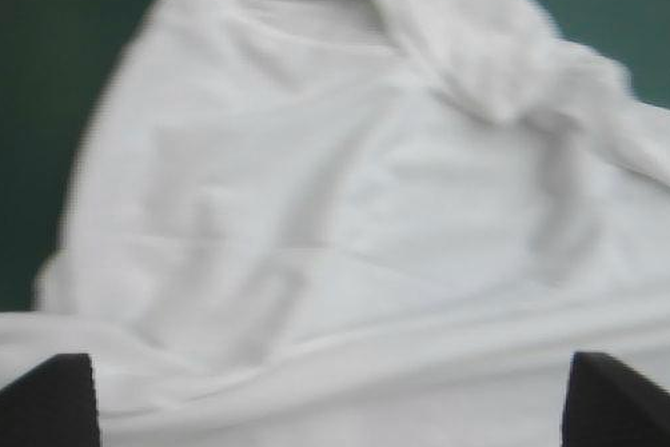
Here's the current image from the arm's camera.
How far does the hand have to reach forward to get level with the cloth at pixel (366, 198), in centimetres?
22.0 centimetres
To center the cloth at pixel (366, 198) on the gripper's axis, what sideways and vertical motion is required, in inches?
0.8 inches right; 1.4 inches down
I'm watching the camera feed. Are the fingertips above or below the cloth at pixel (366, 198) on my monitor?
below
